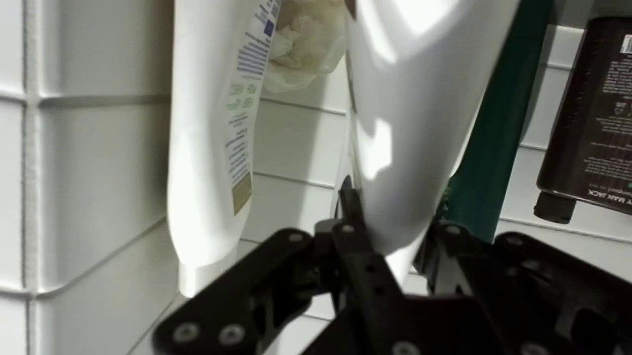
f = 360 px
what depth is the dark green bottle at (x=498, y=127) at
[millimeters] Format: JSON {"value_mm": 259}
what is distance of the labelled white bottle at (x=210, y=138) to the camera
[millimeters] Format: JSON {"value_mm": 169}
distance from camera to the spot at (x=304, y=81)? [millimeters] Format: JSON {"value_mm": 286}
Find the distance between the tiled wall at (x=104, y=148) and the camera. [millimeters] Format: JSON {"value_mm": 154}
Checking: how far is the dark brown bottle at (x=592, y=123) from my camera right now? [millimeters] Format: JSON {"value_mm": 271}
Quick one: the spot at (x=189, y=17) nearer the lens than the spot at (x=50, y=155)? Format: JSON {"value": false}
From where the camera sits, does the spot at (x=365, y=212) lie nearer than the spot at (x=228, y=78)? Format: JSON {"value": true}
